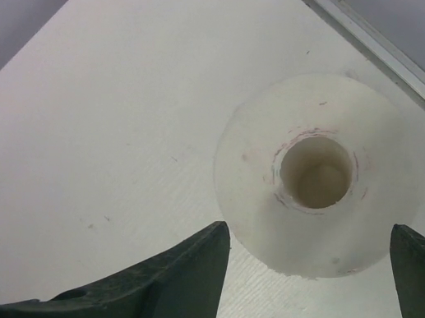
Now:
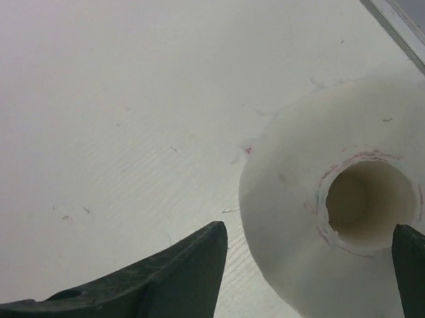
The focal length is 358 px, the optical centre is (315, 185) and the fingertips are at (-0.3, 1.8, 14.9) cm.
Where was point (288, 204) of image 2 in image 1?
[250, 178]
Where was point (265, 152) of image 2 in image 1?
[228, 140]
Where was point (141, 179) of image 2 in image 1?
[150, 187]
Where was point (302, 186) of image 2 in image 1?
[260, 163]
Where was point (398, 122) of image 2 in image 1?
[332, 104]
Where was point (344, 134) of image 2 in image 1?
[288, 118]
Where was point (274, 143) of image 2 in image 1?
[234, 131]
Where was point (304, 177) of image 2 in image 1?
[261, 155]
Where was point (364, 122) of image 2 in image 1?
[304, 107]
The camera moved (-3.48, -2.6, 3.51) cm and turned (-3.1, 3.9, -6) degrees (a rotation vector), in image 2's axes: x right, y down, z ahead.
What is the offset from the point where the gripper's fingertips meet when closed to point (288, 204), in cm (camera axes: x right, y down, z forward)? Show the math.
Same point in image 1: (250, 178)
Lens distortion: small
Corrected for the turn = (250, 178) rotated by (3.1, -3.9, 6) degrees = (226, 150)
Disparity in x = 226 - 288 = -62 px
Pixels from centre = 226 - 315 = -89 px
Depth = (focal length * move right - pixels from centre * move ahead) / disparity = (358 * (-3.48) - (-89) * 3.51) / (-62) = (-1245.84 - (-312.39)) / (-62) = -933.45 / (-62) = 15.1 cm
Right of the camera = (x - centre x) * depth / focal length = (288 - 315) * 15.1 / 358 = -1.1 cm
Down from the camera = (y - centre y) * depth / focal length = (204 - 185) * 15.1 / 358 = 0.8 cm
Offset = (right, down, depth) - fingertips = (-1.1, 0.8, 15.1) - (-0.3, 1.8, 14.9) = (-0.8, -1.0, 0.2) cm
Between the fingers? maybe
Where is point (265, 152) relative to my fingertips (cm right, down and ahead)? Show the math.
Same point in image 1: (228, 140)
Lens distortion: small
Corrected for the turn = (228, 140) rotated by (3.1, -3.9, 6) degrees = (207, 109)
Disparity in x = 207 - 265 = -58 px
Pixels from centre = 207 - 315 = -108 px
Depth = (focal length * move right - pixels from centre * move ahead) / disparity = (358 * (-3.48) - (-108) * 3.51) / (-58) = (-1245.84 - (-379.08)) / (-58) = -866.76 / (-58) = 14.9 cm
Right of the camera = (x - centre x) * depth / focal length = (265 - 315) * 14.9 / 358 = -2.1 cm
Down from the camera = (y - centre y) * depth / focal length = (152 - 185) * 14.9 / 358 = -1.4 cm
Offset = (right, down, depth) - fingertips = (-2.1, -1.4, 14.9) - (-0.3, 1.8, 14.9) = (-1.8, -3.2, 0.0) cm
Between the fingers? no
